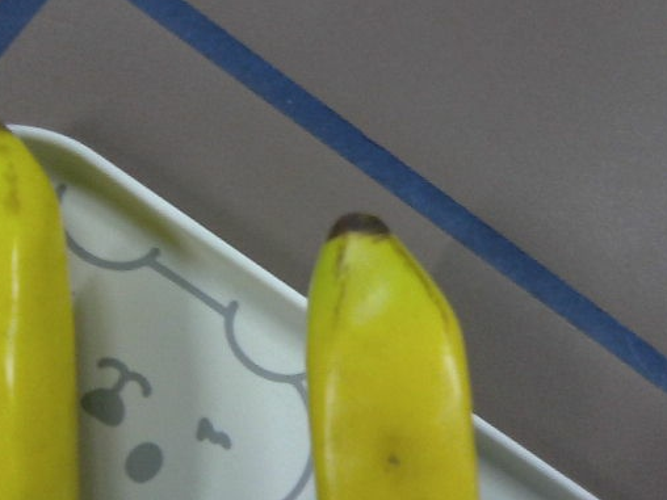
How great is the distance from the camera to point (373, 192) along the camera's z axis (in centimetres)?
17.9

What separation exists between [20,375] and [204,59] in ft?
0.313

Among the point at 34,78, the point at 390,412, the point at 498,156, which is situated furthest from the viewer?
the point at 498,156

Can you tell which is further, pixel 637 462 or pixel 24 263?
pixel 637 462

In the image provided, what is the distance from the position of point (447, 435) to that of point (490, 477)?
0.195 feet

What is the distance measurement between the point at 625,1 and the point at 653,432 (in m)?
0.139

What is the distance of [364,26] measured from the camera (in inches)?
7.14

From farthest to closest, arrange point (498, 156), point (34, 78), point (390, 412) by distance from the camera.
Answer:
point (498, 156) > point (34, 78) > point (390, 412)

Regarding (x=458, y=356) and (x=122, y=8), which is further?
(x=122, y=8)

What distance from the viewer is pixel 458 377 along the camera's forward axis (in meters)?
0.135

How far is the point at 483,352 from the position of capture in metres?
0.182

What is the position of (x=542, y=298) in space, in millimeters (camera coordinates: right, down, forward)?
(64, 15, 186)

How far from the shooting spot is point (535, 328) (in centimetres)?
18.5

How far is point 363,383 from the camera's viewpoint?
130 mm

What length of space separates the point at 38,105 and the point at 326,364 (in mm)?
106

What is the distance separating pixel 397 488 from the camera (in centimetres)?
12.5

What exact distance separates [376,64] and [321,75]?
1.7cm

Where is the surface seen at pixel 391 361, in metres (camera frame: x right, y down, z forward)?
(0.012, 0.024, 0.130)

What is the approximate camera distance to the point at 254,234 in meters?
0.173

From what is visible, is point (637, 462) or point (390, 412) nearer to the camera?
point (390, 412)

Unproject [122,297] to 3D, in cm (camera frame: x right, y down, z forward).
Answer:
(-5.6, 1.3, 16.5)

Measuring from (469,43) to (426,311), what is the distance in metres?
0.096

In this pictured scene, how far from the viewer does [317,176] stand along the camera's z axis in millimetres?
177
